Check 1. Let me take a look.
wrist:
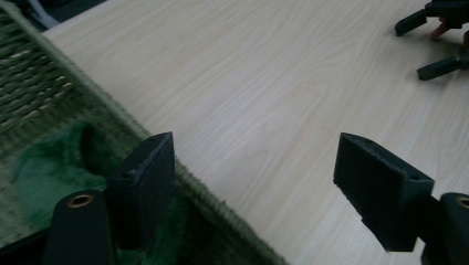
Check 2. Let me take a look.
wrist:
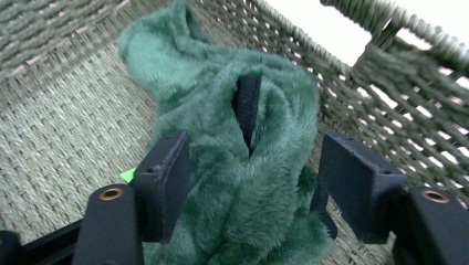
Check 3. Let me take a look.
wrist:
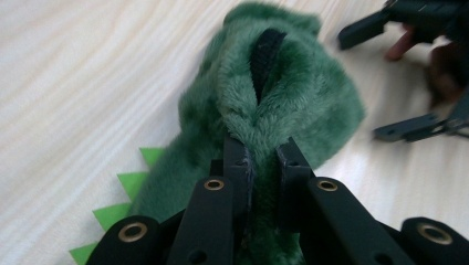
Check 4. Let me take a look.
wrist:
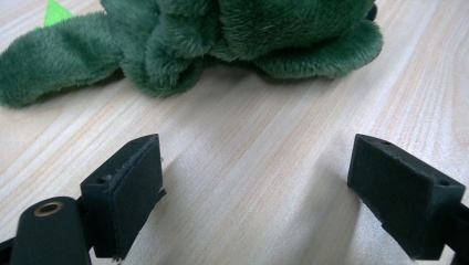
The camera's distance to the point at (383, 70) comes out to thirteen centimetres.
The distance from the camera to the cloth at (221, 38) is ten centimetres.
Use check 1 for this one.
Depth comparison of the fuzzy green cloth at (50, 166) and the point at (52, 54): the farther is the fuzzy green cloth at (50, 166).
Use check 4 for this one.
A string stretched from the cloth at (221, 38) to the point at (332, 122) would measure seven centimetres.
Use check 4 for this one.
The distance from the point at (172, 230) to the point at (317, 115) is eight centimetres.
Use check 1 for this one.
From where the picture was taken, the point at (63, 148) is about twenty-one centimetres away.
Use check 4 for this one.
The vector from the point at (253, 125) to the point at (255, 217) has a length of four centimetres.
